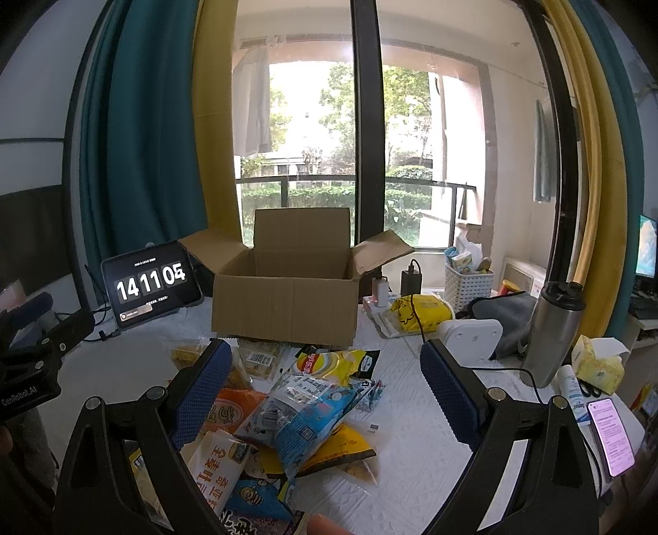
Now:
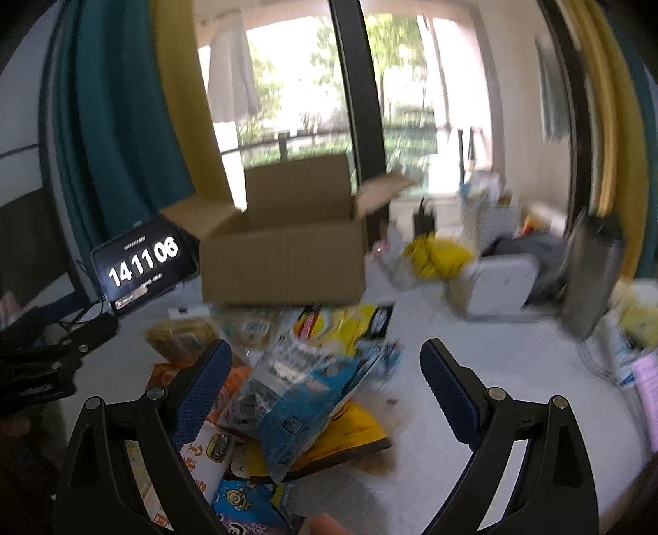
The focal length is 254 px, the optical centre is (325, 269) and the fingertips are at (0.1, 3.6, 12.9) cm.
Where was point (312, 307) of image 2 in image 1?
[309, 348]
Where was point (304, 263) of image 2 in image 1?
[307, 309]
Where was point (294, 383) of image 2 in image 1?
[308, 403]
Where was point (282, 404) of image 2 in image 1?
[299, 417]
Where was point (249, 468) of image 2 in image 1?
[262, 469]
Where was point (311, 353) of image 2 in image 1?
[319, 383]
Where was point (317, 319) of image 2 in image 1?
[318, 358]
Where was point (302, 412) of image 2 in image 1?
[313, 424]
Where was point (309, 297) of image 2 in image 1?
[307, 339]
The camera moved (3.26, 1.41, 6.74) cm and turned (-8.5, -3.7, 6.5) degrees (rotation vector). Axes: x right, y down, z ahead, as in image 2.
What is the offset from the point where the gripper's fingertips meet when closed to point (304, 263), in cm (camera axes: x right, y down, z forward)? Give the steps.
Match in image 1: (307, 309)
Lens distortion: small
Corrected for the turn = (307, 309) rotated by (8.5, 3.7, -6.5) degrees = (326, 272)
Shift in x = 326 - 304 = 22 px
Pixels from centre = 326 - 325 = 1 px
Depth = (focal length * move right - pixels from centre * move ahead) / shift = (254 * 3.26 - 1 * 6.74) / 22 = (828.04 - 6.74) / 22 = 821.3 / 22 = 37.3 cm
Right of the camera = (x - centre x) * depth / focal length = (304 - 325) * 37.3 / 254 = -3.1 cm
Down from the camera = (y - centre y) * depth / focal length = (263 - 269) * 37.3 / 254 = -0.9 cm
Offset = (right, down, depth) - fingertips = (-3.1, -0.9, 37.3) - (0.1, 3.6, 12.9) = (-3.2, -4.5, 24.4) cm
Is that point where the fingertips would close? no
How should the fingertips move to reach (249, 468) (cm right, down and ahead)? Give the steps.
Match in image 1: (262, 469)
Lens distortion: too large to triangulate
Depth by eye ≈ 14.5 cm
Right of the camera ≈ -5.9 cm
Down from the camera ≈ 15.4 cm
Offset = (right, down, depth) - fingertips = (-5.9, 15.4, 14.5) - (0.1, 3.6, 12.9) = (-6.0, 11.8, 1.6) cm
Is that point where the fingertips would close? no
